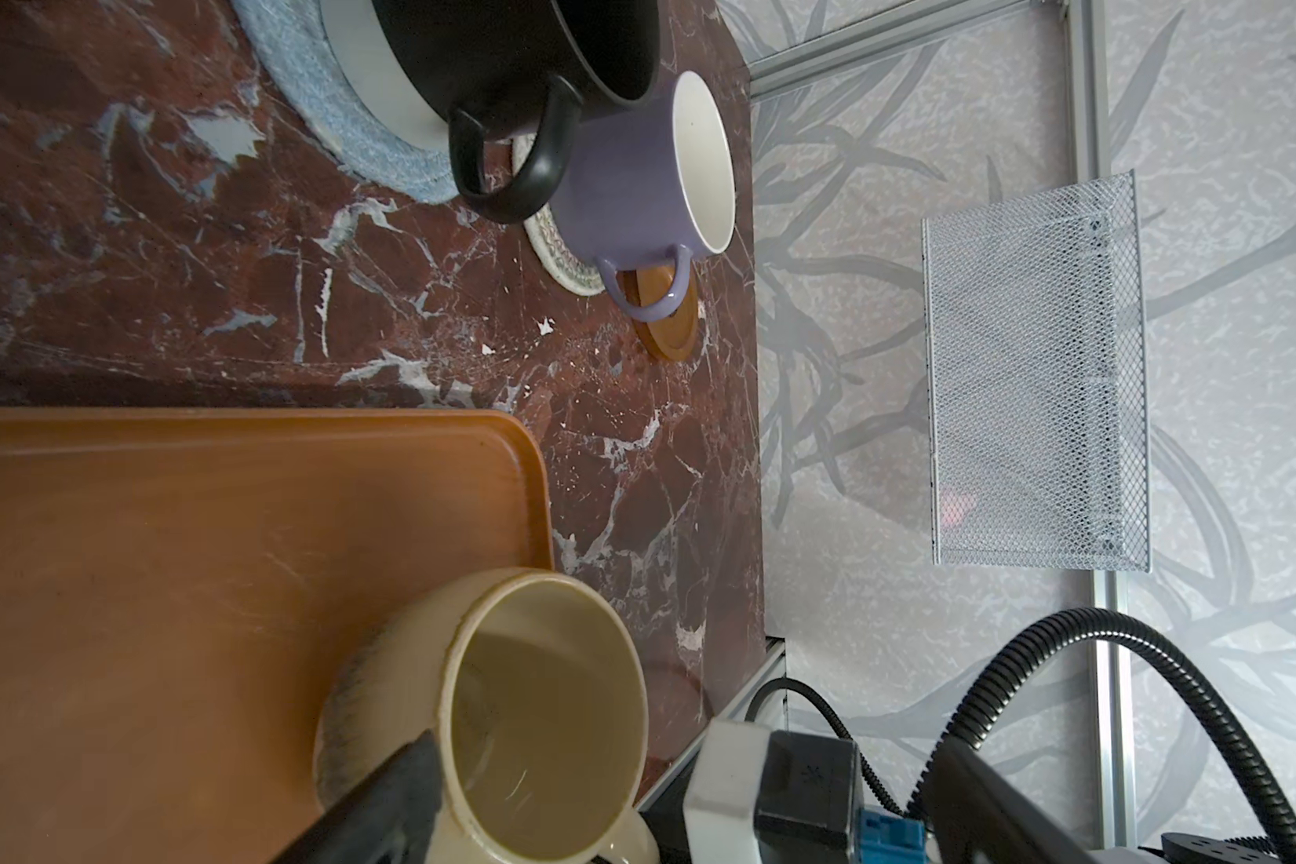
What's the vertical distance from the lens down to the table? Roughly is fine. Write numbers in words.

two hundred nine millimetres

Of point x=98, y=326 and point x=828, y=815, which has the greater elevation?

point x=828, y=815

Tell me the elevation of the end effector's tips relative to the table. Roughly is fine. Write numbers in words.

one hundred sixty-five millimetres

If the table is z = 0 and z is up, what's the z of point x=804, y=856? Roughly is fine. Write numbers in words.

one hundred seventy-four millimetres

